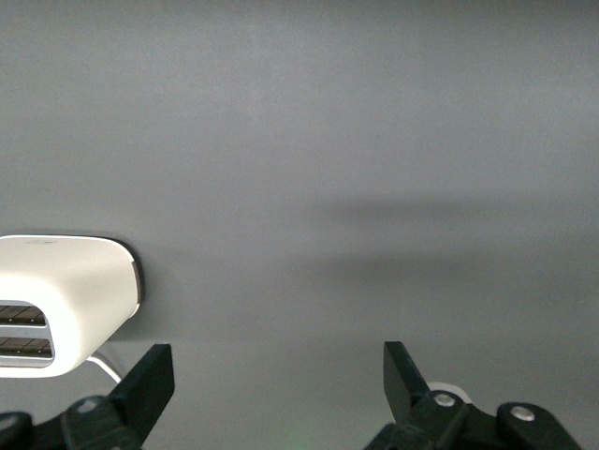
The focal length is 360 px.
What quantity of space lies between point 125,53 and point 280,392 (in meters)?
0.556

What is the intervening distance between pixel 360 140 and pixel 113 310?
40.4 cm

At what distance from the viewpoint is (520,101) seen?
18.22 inches

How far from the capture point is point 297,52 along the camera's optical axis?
1.508 ft

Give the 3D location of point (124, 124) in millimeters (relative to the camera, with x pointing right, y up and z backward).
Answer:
(-244, 144, -495)

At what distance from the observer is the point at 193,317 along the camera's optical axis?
0.576 metres

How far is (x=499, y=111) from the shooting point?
0.467 metres

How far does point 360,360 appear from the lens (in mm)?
582

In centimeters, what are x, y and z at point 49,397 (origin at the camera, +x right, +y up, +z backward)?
(-44.9, -29.9, -63.8)

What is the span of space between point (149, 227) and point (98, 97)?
18.9 centimetres

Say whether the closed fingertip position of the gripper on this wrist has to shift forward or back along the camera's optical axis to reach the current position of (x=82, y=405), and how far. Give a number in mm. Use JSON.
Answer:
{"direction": "back", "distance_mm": 58}

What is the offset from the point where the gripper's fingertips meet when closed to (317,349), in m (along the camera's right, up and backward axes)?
(0.035, -0.130, -0.416)

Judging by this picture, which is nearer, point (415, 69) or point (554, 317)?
point (415, 69)

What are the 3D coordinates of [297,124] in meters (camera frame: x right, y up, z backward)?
(-0.007, 0.140, -0.484)

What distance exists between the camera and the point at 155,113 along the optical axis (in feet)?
1.605

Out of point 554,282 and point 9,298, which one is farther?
point 554,282

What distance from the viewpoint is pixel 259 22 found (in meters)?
0.452

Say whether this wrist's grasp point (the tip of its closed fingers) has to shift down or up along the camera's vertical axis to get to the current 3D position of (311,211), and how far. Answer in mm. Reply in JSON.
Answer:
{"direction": "up", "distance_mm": 87}

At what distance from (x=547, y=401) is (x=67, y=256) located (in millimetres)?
754

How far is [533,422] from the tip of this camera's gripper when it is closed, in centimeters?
10.1

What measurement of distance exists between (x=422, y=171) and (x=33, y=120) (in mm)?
543

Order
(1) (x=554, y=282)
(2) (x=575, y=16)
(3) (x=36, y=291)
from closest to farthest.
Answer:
(3) (x=36, y=291) < (2) (x=575, y=16) < (1) (x=554, y=282)

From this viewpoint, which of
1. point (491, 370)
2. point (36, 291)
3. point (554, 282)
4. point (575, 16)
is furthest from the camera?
point (491, 370)

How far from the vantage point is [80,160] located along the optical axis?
1.681 ft

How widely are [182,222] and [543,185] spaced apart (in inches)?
20.00

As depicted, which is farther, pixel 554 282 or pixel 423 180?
pixel 554 282

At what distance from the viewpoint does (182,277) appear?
0.556 meters
